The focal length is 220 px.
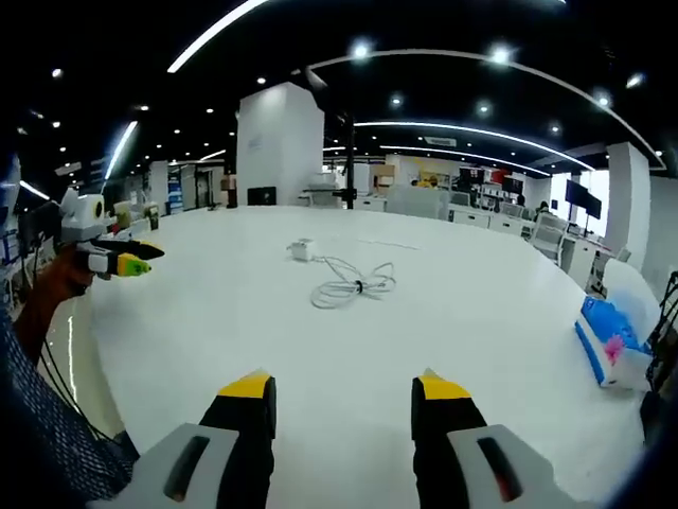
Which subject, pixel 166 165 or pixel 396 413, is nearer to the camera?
pixel 396 413

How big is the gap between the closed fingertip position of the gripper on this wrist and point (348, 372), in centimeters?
5.1

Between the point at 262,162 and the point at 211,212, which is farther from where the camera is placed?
the point at 262,162

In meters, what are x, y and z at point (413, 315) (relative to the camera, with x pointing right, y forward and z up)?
(0.082, 0.249, -0.056)

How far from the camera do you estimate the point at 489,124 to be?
3.279 metres

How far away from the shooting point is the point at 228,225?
0.779 meters

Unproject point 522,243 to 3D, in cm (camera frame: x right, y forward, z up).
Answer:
(75.2, 71.3, 10.1)

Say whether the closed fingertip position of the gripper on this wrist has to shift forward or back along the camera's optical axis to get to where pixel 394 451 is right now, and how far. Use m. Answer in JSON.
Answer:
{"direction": "back", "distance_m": 0.028}

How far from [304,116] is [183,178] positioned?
4814 millimetres

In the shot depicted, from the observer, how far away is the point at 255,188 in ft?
9.503

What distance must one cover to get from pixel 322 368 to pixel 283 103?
131.31 inches

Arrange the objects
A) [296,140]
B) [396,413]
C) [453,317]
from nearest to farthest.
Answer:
[396,413] → [453,317] → [296,140]

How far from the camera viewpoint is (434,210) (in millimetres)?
1478

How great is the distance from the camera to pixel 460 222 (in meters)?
2.192

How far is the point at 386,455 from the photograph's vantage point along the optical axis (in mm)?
97

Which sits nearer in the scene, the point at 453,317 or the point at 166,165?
the point at 453,317

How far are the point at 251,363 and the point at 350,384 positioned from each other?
86 mm

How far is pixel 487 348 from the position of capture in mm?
184

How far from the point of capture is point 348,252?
0.470 meters

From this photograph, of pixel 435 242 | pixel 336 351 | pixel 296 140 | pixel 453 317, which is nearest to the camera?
pixel 336 351

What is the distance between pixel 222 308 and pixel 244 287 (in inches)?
2.30

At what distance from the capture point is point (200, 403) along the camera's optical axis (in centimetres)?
11.8

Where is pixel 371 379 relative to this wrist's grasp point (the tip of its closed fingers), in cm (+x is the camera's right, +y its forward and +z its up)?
(1.1, 3.3, -3.3)

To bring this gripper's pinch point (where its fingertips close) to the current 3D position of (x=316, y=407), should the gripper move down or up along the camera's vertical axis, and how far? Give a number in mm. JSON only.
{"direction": "down", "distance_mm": 42}

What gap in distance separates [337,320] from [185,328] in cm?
17.5

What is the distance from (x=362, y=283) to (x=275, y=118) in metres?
3.201

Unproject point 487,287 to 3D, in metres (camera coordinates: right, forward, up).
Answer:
(0.242, 0.319, -0.034)
